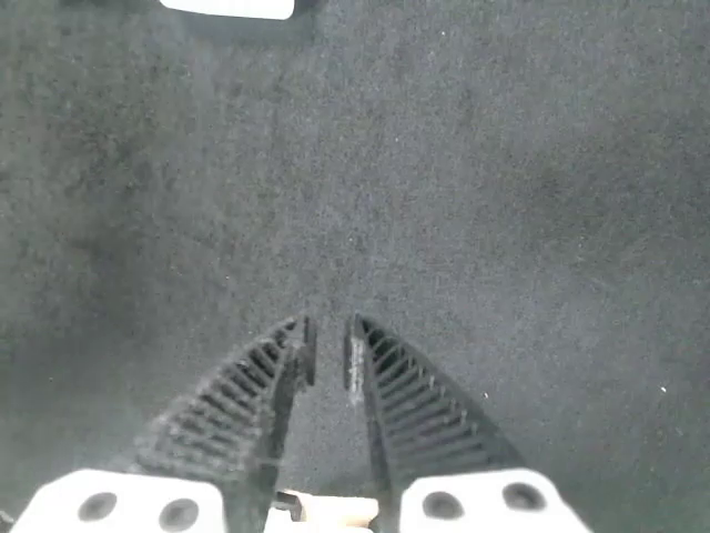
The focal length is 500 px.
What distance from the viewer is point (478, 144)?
202 mm

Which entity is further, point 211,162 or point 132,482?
point 211,162

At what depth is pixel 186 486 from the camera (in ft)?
0.246

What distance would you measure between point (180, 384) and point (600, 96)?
8.45 inches

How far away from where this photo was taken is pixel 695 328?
8.52 inches

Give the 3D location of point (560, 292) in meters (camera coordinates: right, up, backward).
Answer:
(0.090, -0.014, -0.215)

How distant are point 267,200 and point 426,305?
0.081m

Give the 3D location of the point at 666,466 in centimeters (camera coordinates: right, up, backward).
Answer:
(14.6, -9.6, -23.2)

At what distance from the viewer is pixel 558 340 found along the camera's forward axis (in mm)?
220

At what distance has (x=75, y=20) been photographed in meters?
0.196

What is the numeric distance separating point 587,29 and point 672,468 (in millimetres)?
197

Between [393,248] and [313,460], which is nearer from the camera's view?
[393,248]

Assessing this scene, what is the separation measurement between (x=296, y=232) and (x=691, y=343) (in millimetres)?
177

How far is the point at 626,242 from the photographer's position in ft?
0.686

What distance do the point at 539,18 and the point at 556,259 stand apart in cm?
9.4

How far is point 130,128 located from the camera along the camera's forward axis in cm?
20.5

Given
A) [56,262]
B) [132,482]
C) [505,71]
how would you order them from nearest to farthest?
1. [132,482]
2. [505,71]
3. [56,262]

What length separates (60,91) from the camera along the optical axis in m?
0.202

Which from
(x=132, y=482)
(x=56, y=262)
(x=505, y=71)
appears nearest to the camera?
(x=132, y=482)

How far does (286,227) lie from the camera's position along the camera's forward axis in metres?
0.212

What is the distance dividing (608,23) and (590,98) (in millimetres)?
27

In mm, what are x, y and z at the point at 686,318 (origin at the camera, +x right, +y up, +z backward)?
(144, -25, -215)

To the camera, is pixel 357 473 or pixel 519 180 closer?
pixel 519 180
